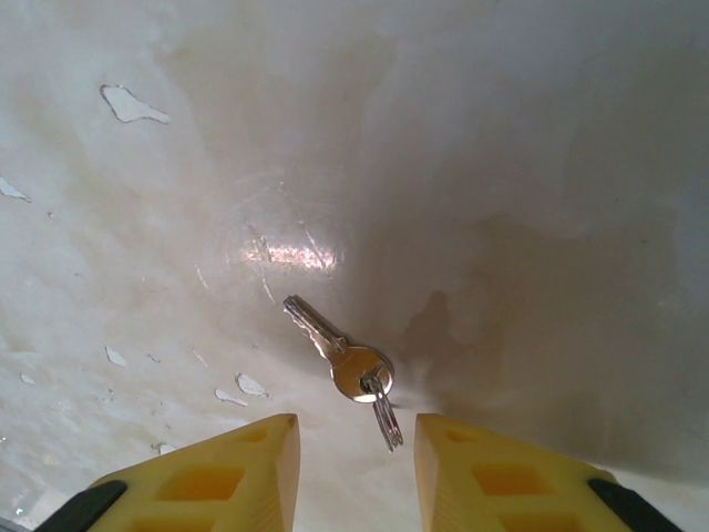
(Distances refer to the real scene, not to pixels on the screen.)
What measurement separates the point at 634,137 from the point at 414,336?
0.05 meters

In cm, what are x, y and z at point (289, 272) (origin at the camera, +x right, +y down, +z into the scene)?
(-1.4, 0.0, 9.3)

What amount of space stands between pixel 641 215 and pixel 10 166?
5.45 inches

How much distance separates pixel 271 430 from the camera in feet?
0.27

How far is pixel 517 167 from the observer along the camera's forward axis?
0.07m

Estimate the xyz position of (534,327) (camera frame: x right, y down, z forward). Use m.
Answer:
(0.033, 0.010, 0.080)

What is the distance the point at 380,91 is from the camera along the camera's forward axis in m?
0.07

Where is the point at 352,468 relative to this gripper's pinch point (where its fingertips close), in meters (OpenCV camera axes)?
(-0.001, 0.017, 0.022)

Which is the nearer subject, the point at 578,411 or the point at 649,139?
the point at 649,139

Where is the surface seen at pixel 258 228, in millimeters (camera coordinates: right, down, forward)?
(-20, -9, 91)

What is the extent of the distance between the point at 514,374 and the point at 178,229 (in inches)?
3.09

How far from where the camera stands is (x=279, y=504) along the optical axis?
2.81 inches

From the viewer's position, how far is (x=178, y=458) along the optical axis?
7.1 centimetres

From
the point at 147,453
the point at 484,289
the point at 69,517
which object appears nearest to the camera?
the point at 69,517

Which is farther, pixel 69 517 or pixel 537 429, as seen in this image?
pixel 537 429

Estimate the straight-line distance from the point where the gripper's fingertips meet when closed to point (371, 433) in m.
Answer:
0.01

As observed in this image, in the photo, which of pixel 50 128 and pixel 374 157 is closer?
pixel 374 157

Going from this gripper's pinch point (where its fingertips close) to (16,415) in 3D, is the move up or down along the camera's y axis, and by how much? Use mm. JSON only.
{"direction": "down", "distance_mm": 23}

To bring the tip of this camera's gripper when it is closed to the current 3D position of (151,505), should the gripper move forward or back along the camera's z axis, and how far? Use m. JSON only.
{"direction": "back", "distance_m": 0.035}

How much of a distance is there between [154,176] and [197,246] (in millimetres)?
18

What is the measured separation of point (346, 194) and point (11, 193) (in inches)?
3.72

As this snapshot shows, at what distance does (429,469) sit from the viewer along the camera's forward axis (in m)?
0.08

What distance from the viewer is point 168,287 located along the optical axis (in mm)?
108

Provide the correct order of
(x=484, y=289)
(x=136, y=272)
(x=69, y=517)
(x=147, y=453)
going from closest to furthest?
1. (x=69, y=517)
2. (x=484, y=289)
3. (x=136, y=272)
4. (x=147, y=453)

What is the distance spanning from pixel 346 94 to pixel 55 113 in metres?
0.07

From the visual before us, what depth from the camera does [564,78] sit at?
61 mm

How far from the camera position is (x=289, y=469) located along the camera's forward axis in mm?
81
